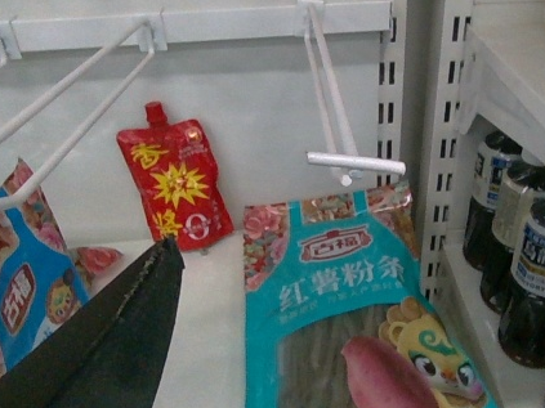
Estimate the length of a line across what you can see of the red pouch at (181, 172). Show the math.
Physical span ~ 9.0 cm
Opposite edges: (137, 189), (215, 161)
Span in pixels = sqrt((215 - 137)**2 + (189 - 161)**2) = 83 px
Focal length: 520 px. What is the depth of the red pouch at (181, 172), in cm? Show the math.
Distance from the camera = focal length * physical span / span in pixels = 520 * 9.0 / 83 = 56.4 cm
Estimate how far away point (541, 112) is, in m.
0.380
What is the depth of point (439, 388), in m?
0.400
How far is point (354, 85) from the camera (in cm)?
56.7
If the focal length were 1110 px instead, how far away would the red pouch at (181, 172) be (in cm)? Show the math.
Distance from the camera = focal length * physical span / span in pixels = 1110 * 9.0 / 83 = 120.4 cm
